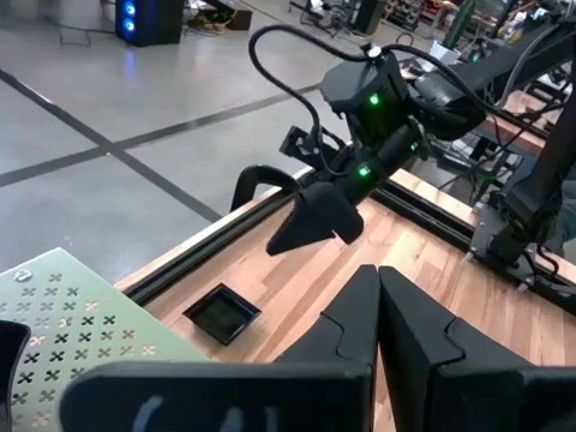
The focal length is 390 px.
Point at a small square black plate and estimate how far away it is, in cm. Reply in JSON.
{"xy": [222, 312], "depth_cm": 43.9}
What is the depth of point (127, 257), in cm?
150.1
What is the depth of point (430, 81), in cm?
42.0
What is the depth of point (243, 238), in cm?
55.4
